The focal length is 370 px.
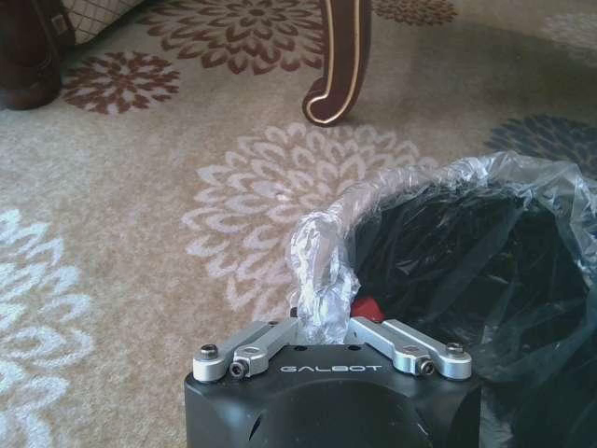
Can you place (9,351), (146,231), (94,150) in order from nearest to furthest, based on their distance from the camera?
(9,351)
(146,231)
(94,150)

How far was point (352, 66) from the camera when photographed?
58.3 centimetres

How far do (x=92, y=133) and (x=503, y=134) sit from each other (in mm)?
757

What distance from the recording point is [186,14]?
2.918ft

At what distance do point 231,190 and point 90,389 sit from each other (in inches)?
12.30

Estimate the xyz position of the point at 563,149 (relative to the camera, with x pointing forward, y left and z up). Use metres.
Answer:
(0.714, -0.516, 0.157)

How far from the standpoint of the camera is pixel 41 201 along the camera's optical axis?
51.5cm

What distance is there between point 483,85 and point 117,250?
82.1cm

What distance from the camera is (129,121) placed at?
2.084 feet

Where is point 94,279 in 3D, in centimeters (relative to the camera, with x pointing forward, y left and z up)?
(45.2, 25.5, -6.1)

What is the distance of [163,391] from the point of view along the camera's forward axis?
15.14 inches

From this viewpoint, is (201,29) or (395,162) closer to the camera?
(395,162)

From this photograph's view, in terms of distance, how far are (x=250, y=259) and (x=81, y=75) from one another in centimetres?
53.4

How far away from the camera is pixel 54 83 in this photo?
0.643 meters

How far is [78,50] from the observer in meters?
0.747

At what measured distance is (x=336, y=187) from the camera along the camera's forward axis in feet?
1.932

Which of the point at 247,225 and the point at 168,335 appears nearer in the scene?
the point at 168,335

